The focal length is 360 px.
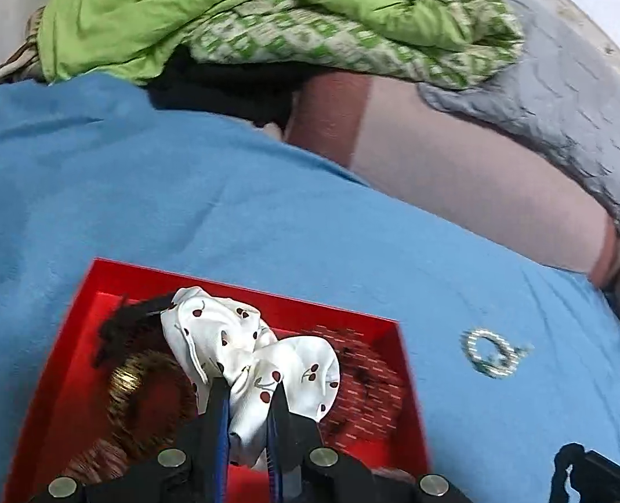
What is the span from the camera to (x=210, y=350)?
10.5cm

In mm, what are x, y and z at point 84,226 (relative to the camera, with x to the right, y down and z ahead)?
(-194, -27, 266)

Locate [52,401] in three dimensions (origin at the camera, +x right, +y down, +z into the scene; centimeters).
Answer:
(-14.3, 8.3, 14.9)

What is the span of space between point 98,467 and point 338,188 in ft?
1.447

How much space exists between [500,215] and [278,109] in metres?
0.432

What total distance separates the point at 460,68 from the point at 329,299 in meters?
0.452

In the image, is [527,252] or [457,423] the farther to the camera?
[527,252]

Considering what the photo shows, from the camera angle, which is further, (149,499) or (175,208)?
(175,208)

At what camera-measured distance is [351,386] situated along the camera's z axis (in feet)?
0.698

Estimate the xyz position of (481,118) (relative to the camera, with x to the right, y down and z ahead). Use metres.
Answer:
(0.298, -0.230, 0.528)

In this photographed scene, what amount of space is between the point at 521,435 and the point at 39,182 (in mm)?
550

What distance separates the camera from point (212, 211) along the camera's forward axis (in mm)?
347

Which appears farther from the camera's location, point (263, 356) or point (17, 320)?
point (17, 320)

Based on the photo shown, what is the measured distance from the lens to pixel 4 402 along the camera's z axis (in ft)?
0.451

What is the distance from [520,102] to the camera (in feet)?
1.634

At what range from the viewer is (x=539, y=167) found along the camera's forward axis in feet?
1.877

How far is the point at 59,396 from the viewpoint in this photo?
0.515 feet

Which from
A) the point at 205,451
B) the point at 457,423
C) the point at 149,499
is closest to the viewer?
the point at 149,499

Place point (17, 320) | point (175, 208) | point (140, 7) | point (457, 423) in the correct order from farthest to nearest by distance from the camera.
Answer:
point (140, 7) > point (175, 208) > point (457, 423) > point (17, 320)

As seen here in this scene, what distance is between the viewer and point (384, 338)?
27.7 cm

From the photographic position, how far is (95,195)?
30.1 centimetres

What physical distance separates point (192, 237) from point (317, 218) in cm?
15.5

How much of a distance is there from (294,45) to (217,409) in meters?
0.524
